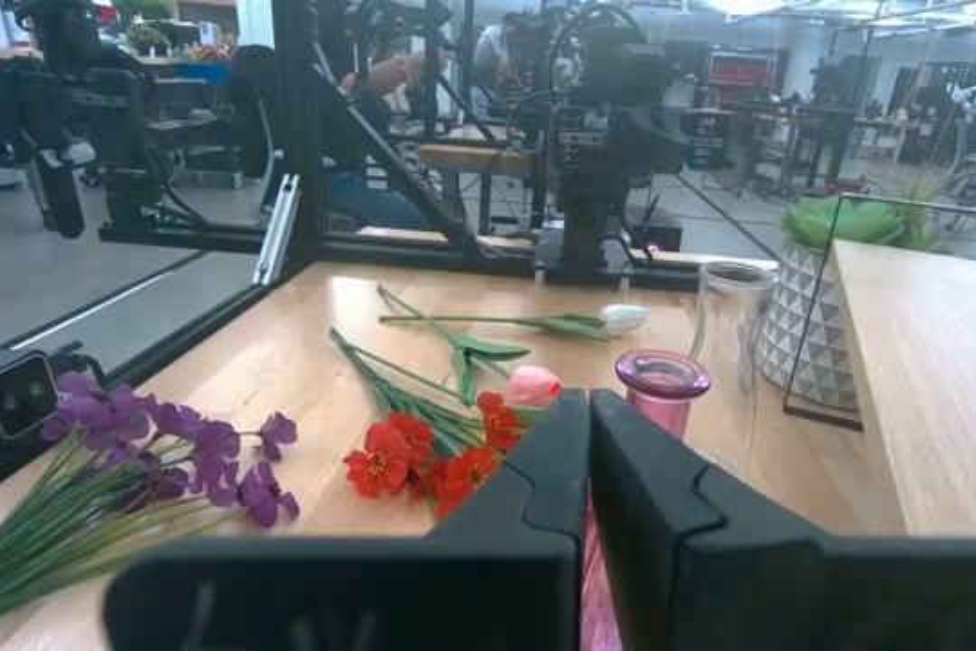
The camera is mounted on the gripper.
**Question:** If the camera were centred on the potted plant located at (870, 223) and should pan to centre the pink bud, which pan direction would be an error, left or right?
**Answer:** Right.

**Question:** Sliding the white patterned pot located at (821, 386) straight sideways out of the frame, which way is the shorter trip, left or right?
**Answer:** Right.

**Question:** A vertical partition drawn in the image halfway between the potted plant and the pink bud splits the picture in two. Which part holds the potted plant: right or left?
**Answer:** Right.

